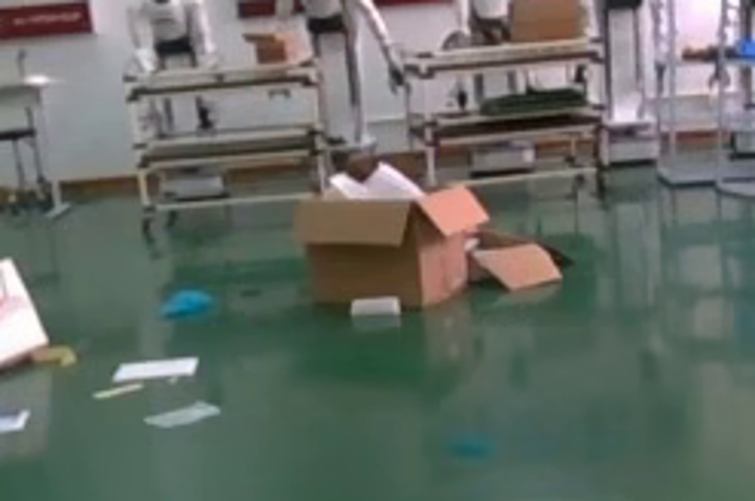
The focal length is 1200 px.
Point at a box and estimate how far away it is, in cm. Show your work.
Location: (368, 252)
Opposite edges: (306, 256), (464, 245)
Span in pixels = √((464 - 306)² + (256 - 245)²) = 158 px
Physical span ≈ 60.0 cm
Depth = focal length × physical span / span in pixels = 1200 × 60.0 / 158 = 455.7 cm
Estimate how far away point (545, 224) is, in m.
5.931
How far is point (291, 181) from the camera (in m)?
6.949
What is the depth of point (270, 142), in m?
6.765
